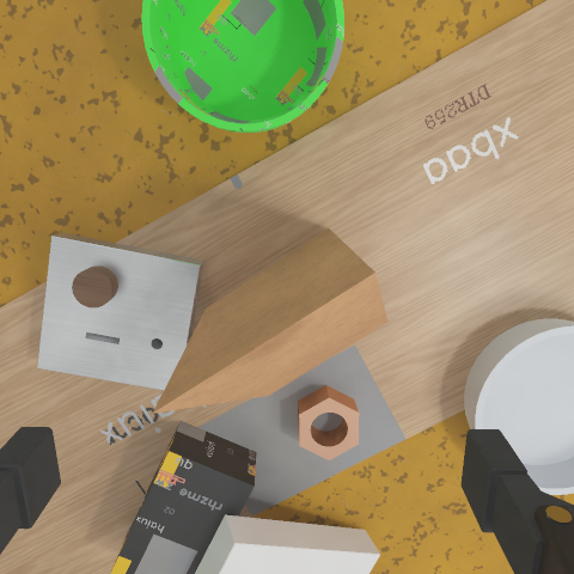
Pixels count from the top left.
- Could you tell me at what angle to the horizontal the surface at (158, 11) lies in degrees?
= 87
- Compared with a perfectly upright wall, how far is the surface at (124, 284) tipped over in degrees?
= 89
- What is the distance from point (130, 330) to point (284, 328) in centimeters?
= 16
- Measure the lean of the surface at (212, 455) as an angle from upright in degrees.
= 0
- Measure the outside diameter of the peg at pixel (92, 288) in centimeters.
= 2
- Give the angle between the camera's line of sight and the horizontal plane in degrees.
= 77
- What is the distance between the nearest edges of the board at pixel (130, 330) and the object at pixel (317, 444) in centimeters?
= 8
